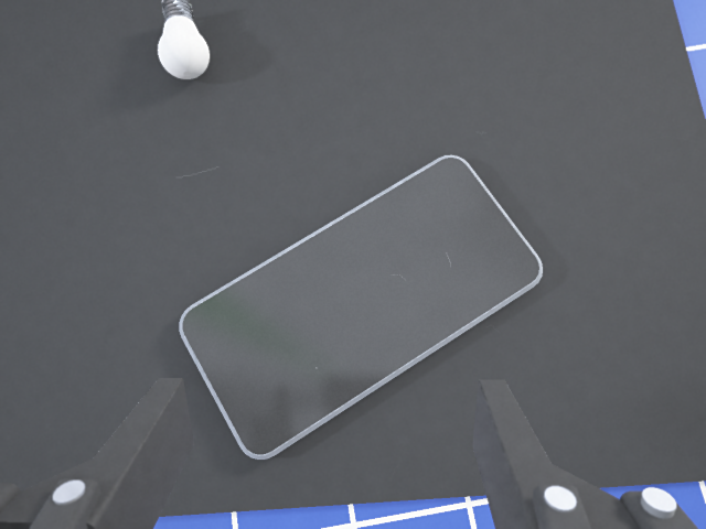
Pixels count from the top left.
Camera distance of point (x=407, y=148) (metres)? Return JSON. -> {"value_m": 0.229}
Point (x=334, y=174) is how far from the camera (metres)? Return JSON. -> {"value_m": 0.226}
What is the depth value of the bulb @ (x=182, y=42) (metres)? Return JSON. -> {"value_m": 0.219}
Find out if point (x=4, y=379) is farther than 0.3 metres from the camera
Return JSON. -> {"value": false}
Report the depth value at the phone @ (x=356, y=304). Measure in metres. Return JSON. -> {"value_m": 0.202}
